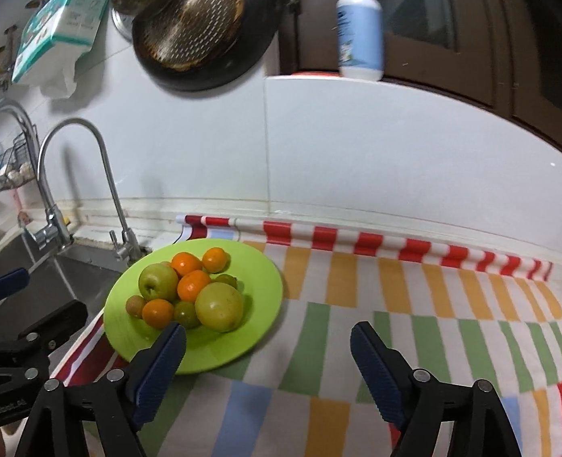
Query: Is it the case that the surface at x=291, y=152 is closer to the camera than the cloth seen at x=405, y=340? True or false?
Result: False.
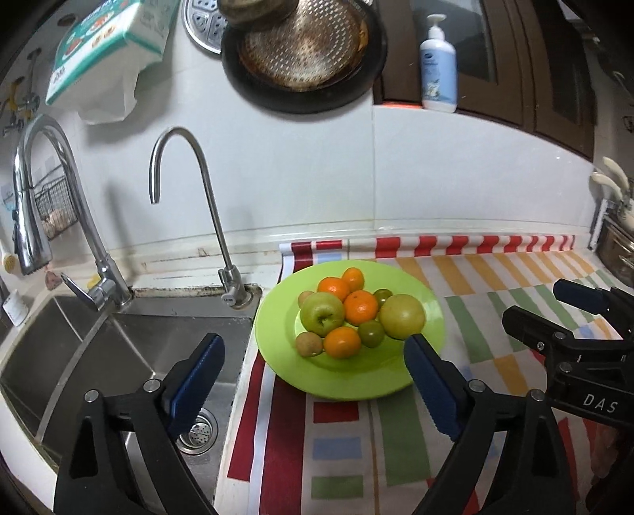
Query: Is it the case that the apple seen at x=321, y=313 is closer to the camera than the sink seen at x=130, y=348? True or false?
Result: True.
